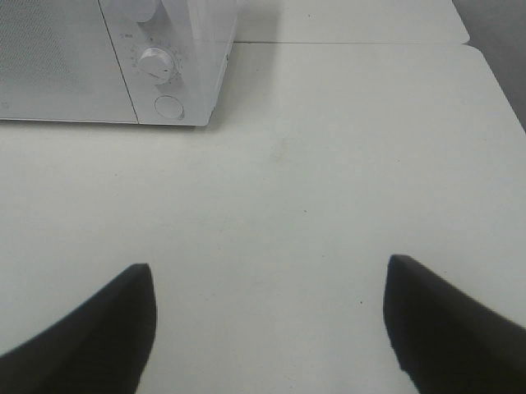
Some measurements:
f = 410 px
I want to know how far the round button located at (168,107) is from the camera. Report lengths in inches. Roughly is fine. Approx. 20 in
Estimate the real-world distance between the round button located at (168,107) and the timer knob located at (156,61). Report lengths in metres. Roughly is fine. Approx. 0.07 m
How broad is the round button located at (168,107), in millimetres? Approx. 34 mm
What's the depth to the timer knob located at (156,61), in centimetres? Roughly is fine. Approx. 44 cm
